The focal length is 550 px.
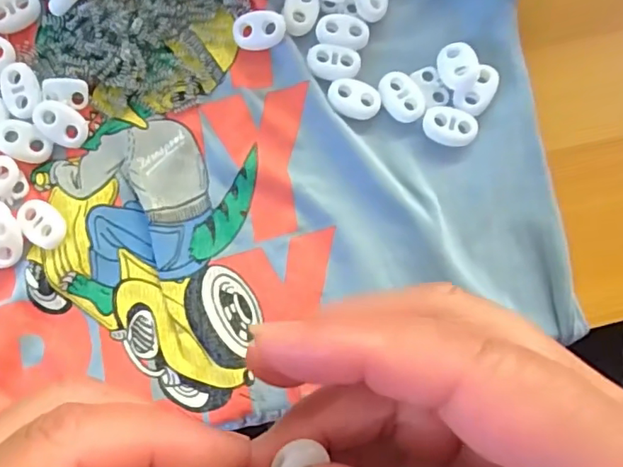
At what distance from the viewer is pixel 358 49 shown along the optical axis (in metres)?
0.239

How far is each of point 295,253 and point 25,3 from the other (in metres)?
0.152

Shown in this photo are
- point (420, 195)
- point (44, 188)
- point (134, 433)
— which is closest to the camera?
point (134, 433)

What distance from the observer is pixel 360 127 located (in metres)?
0.235

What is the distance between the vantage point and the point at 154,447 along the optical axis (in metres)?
0.110

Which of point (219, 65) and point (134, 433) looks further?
point (219, 65)

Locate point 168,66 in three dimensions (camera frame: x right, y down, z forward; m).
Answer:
(-0.061, -0.070, 0.225)

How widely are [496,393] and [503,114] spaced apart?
168 millimetres

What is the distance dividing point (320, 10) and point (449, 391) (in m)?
0.186

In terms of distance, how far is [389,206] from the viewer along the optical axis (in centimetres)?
23.0

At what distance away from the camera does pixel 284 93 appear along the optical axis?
233mm

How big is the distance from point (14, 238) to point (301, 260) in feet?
0.371

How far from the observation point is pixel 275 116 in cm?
23.1

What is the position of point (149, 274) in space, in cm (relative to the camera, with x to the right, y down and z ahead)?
(-6.5, 1.7, 21.2)

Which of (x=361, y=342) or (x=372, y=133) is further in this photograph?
(x=372, y=133)

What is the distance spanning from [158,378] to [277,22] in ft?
0.497

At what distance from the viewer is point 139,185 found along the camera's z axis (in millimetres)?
214

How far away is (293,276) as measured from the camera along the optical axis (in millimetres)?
222

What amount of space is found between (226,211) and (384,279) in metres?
0.070

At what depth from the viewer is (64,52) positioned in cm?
21.6

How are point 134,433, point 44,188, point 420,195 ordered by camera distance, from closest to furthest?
1. point 134,433
2. point 44,188
3. point 420,195

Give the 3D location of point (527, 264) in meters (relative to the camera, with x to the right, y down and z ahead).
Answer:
(0.086, 0.013, 0.239)
